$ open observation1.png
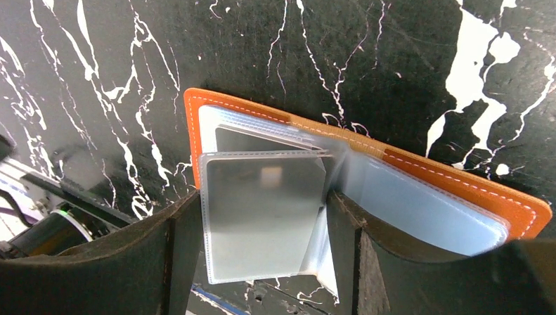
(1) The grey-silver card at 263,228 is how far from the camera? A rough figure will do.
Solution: 14 centimeters
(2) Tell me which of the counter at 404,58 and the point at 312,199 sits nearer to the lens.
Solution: The counter at 404,58
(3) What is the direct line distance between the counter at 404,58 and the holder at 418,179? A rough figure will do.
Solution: 5 centimeters
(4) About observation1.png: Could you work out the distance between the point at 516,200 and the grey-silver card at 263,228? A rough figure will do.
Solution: 10 centimeters
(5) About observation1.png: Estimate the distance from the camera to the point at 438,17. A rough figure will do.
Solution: 10 centimeters
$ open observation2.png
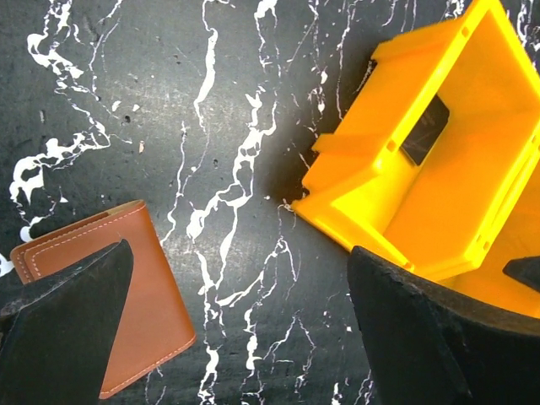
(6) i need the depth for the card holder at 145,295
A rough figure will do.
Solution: 22 centimeters
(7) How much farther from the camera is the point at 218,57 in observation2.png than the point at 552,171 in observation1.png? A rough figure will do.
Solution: 14 centimeters
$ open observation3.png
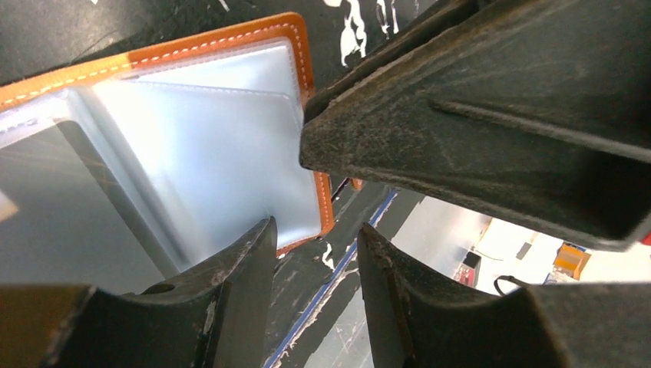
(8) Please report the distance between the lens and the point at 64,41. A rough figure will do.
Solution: 9 centimeters
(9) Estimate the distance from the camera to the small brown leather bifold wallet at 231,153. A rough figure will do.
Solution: 13 centimeters
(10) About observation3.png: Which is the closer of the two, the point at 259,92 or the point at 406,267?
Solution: The point at 406,267
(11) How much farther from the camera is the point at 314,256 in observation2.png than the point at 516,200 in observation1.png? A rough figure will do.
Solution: 19 centimeters
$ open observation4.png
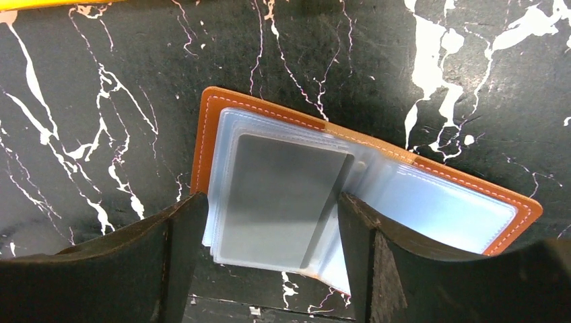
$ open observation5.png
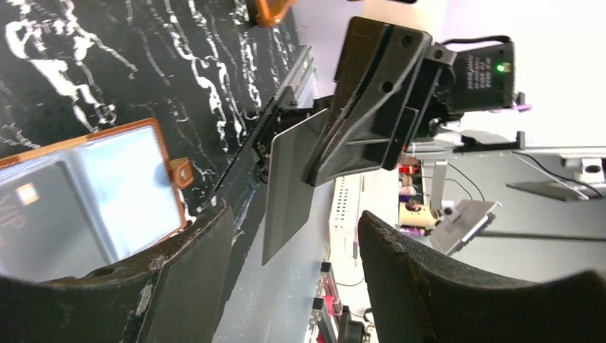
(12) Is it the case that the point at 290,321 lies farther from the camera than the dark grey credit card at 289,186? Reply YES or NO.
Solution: YES
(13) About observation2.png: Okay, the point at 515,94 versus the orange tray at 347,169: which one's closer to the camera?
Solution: The orange tray at 347,169
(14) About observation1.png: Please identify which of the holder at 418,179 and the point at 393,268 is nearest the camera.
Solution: The point at 393,268
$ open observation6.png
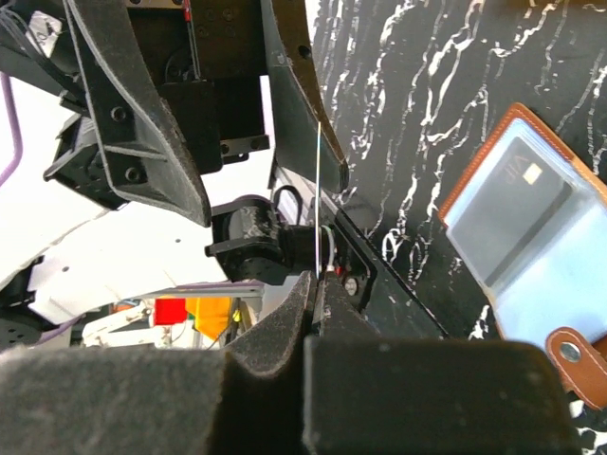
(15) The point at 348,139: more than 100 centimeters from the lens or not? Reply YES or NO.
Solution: NO
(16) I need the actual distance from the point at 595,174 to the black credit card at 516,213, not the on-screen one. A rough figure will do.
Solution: 5 centimeters
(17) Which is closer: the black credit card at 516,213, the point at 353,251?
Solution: The black credit card at 516,213
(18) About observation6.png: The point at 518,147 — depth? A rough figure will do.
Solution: 24 centimeters
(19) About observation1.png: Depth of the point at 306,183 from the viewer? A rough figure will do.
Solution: 13 centimeters
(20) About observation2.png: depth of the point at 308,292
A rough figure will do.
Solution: 31 centimeters
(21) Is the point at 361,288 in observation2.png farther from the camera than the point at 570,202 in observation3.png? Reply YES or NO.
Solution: YES
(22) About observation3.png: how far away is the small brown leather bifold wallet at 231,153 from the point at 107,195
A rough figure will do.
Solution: 4 centimeters
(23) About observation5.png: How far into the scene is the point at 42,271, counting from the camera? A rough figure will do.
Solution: 18 centimeters
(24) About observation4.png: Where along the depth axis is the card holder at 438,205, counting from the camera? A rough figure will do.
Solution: 14 centimeters
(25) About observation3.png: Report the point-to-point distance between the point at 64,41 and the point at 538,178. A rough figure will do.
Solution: 13 centimeters
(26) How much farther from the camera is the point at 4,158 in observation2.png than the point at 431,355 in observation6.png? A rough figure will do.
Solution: 16 centimeters
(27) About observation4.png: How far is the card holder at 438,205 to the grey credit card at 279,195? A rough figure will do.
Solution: 8 centimeters
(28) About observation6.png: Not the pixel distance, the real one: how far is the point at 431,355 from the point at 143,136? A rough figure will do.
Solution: 20 centimeters
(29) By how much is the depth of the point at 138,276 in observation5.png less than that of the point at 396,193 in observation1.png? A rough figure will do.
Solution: 6 centimeters
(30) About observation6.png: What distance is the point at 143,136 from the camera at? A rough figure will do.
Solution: 20 centimeters
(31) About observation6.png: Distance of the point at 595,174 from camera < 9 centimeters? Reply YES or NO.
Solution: NO
